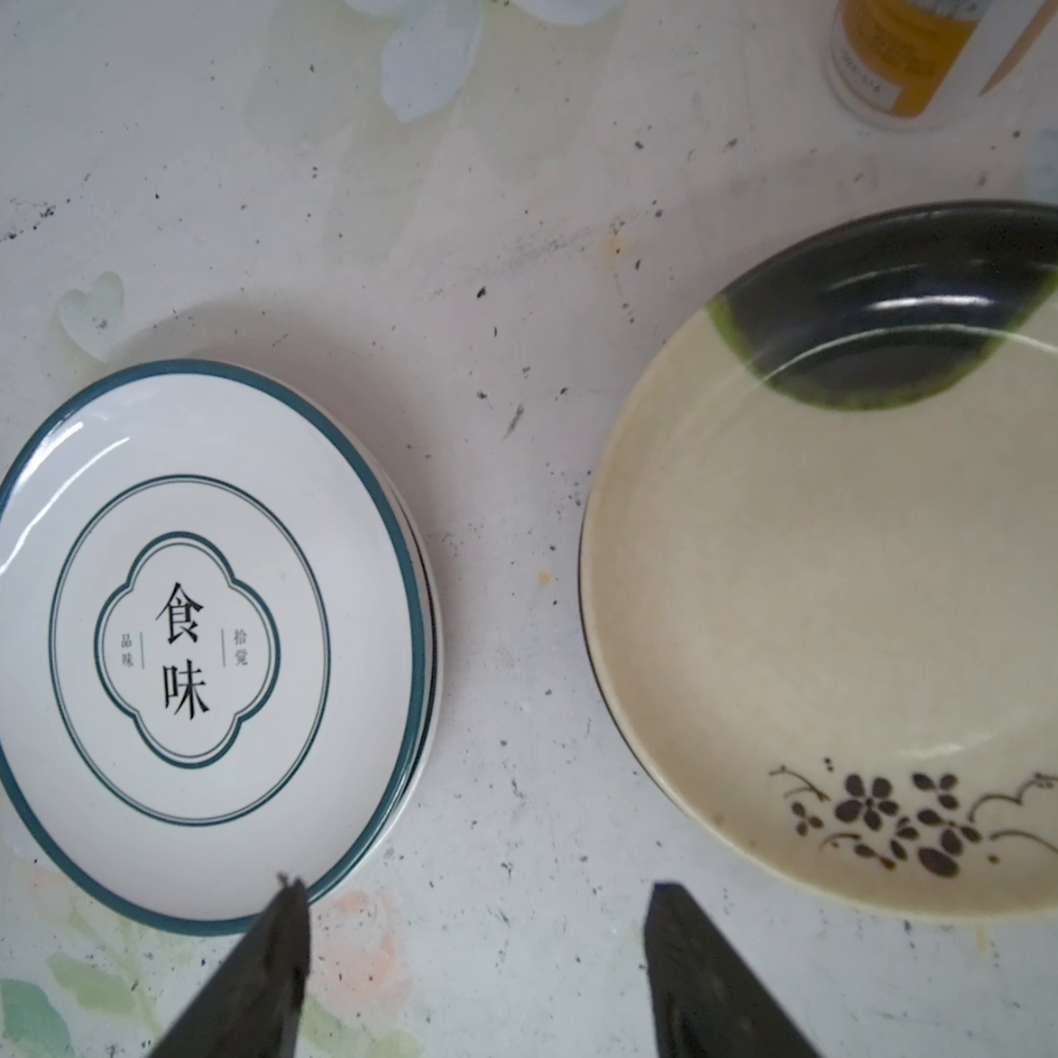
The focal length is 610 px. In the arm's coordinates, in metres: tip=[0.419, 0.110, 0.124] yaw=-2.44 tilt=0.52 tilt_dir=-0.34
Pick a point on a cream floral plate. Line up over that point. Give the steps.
Cream floral plate: at (961, 581)
Where the gripper would land: (566, 725)
Error right in the picture ≈ 0.100 m
Error up in the picture ≈ 0.046 m
Picture right, in the arm's axes = (cos(yaw), sin(yaw)) = (cos(-2.44), sin(-2.44)) = (-0.764, -0.645)
Picture up, in the arm's axes = (-sin(yaw), cos(yaw)) = (0.645, -0.764)
Move = error right * picture right + error up * picture up = 0.100 * (-0.764, -0.645) + 0.046 * (0.645, -0.764) = (-0.047, -0.100) m
Goal = tip + move = (0.419, 0.110) + (-0.047, -0.100) = (0.372, 0.010) m
Distance to move = sqrt((-0.047)^2 + (-0.100)^2) = 0.110 m
Lined up before moving (within 0.02 m)? 0.110 >= 0.02, so no
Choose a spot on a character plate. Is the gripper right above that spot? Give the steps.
Character plate: at (192, 648)
Where the gripper would land: (566, 725)
Error right in the picture ≈ -0.131 m
Error up in the picture ≈ 0.023 m
Picture right, in the arm's axes = (cos(yaw), sin(yaw)) = (cos(-2.44), sin(-2.44)) = (-0.764, -0.645)
Picture up, in the arm's axes = (-sin(yaw), cos(yaw)) = (0.645, -0.764)
Move = error right * picture right + error up * picture up = -0.131 * (-0.764, -0.645) + 0.023 * (0.645, -0.764) = (0.115, 0.067) m
Goal = tip + move = (0.419, 0.110) + (0.115, 0.067) = (0.534, 0.177) m
Distance to move = sqrt(0.115^2 + 0.067^2) = 0.133 m
Lined up (within 0.02 m)? 0.133 >= 0.02, so no
